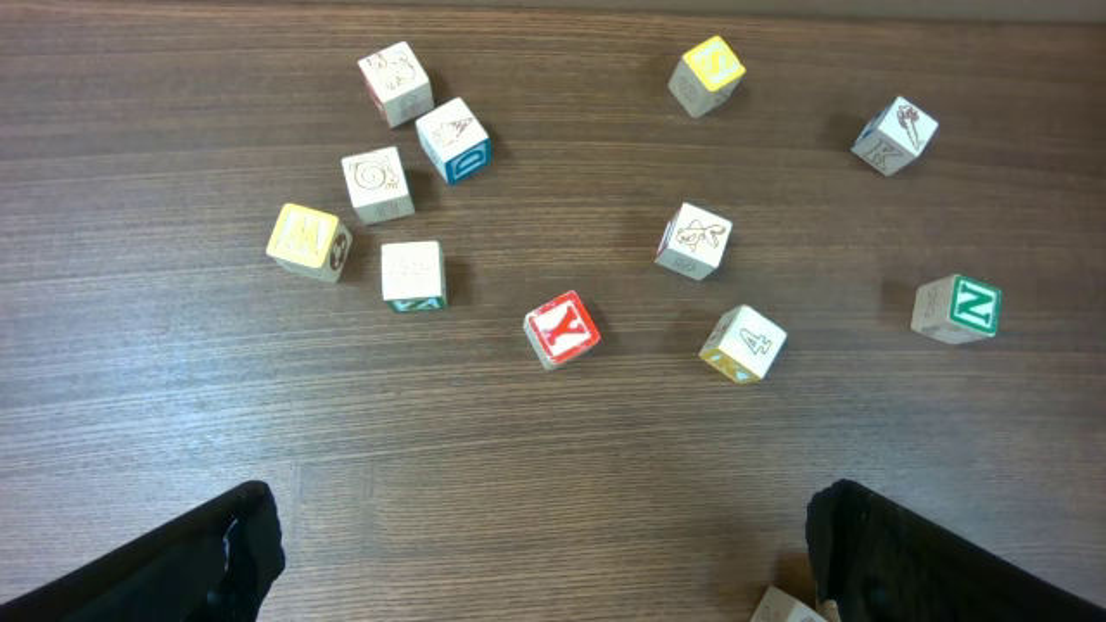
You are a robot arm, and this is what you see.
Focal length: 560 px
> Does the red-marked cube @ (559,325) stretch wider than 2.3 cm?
Yes.
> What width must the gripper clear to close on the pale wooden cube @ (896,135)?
3.5 cm.
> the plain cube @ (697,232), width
3.4 cm.
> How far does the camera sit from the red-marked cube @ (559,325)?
29.1 cm.
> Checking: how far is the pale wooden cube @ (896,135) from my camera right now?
33.7 cm.
